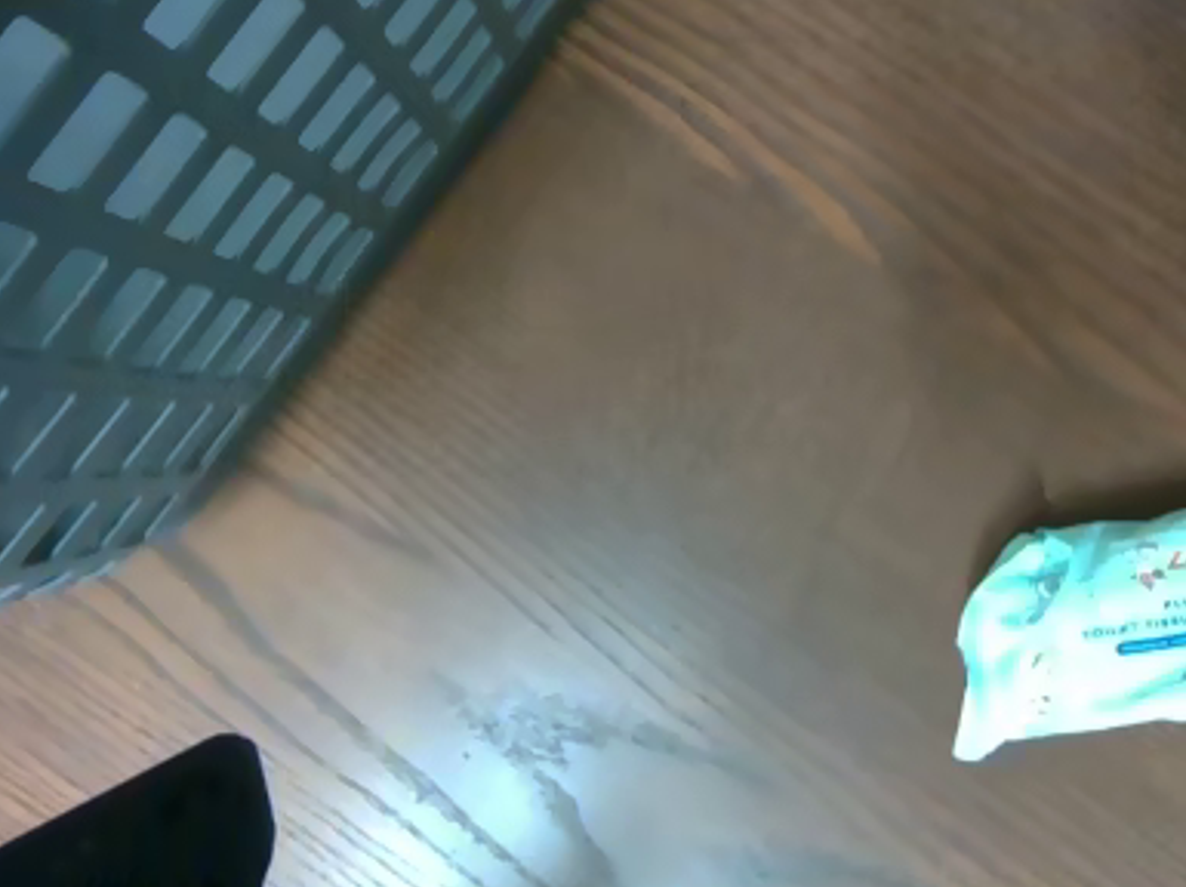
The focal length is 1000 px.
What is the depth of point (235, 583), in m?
0.378
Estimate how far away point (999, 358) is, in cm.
36.8
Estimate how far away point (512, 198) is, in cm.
38.0
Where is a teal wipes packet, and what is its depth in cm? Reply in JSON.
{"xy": [1147, 620], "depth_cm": 33.7}
